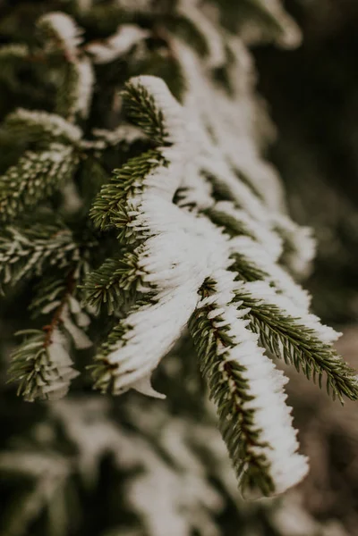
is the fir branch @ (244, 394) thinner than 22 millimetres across nope
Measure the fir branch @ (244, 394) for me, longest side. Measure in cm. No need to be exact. about 10 centimetres
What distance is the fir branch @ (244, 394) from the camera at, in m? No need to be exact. about 0.27 metres
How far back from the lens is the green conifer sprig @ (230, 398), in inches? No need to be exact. about 11 inches
